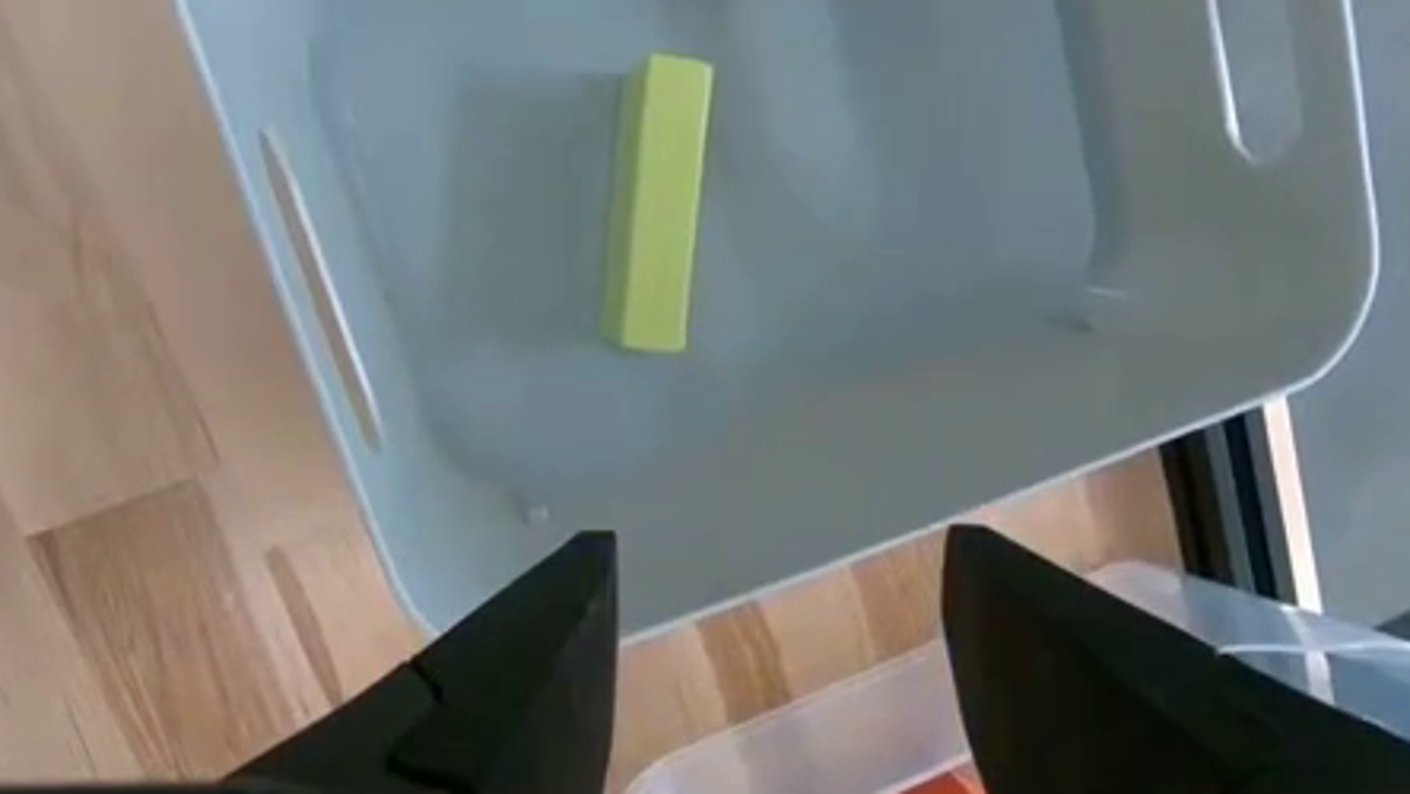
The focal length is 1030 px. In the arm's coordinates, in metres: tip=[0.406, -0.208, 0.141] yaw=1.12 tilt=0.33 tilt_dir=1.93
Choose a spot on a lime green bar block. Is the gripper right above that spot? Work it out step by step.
Lime green bar block: pixel (665, 100)
Where the gripper would land: (600, 397)
Offset right in the picture ≈ 0.009 m
Offset up in the picture ≈ 0.066 m
Picture right, in the arm's axes = (cos(yaw), sin(yaw)) = (cos(1.12), sin(1.12)) = (0.436, 0.900)
Picture up, in the arm's axes = (-sin(yaw), cos(yaw)) = (-0.900, 0.436)
Move = offset right · picture right + offset up · picture up = 0.009 · (0.436, 0.900) + 0.066 · (-0.900, 0.436) = (-0.055, 0.037) m
Target = tip + move = (0.406, -0.208) + (-0.055, 0.037) = (0.351, -0.171) m
Length of the move = √((-0.055)² + 0.037²) = 0.066 m
Lined up (within 0.02 m)? 0.066 ≥ 0.02, so no
